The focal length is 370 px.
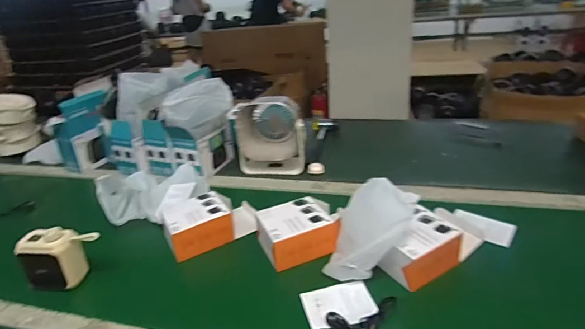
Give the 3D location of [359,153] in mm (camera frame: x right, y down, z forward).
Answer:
(189, -33, 1075)

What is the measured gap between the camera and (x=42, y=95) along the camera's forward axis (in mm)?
2005

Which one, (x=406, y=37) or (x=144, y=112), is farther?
(x=406, y=37)

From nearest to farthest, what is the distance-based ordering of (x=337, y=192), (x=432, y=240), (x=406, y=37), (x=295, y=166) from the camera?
(x=432, y=240)
(x=337, y=192)
(x=295, y=166)
(x=406, y=37)

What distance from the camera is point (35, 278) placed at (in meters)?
0.616

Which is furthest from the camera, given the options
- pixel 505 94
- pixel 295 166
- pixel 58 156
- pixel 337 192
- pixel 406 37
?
pixel 406 37

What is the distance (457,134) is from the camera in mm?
1052

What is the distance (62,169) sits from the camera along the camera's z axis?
1.070m

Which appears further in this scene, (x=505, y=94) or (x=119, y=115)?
(x=505, y=94)

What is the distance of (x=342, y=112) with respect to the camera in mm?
2774

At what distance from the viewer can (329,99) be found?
2.833 metres

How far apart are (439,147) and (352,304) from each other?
0.586 metres

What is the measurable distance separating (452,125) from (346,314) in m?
0.728

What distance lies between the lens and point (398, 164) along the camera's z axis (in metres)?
0.999

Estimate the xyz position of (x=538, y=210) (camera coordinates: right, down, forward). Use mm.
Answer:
(467, 85, 746)

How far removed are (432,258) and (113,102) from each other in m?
0.814

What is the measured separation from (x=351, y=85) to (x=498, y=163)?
177.2cm

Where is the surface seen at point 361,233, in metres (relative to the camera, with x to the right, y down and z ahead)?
(0.106, 0.104, 0.591)

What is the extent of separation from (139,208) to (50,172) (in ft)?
1.590

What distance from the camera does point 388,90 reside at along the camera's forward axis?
2587 millimetres

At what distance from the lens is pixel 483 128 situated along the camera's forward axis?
3.575ft

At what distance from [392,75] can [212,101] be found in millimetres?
1941

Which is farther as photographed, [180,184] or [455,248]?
[180,184]
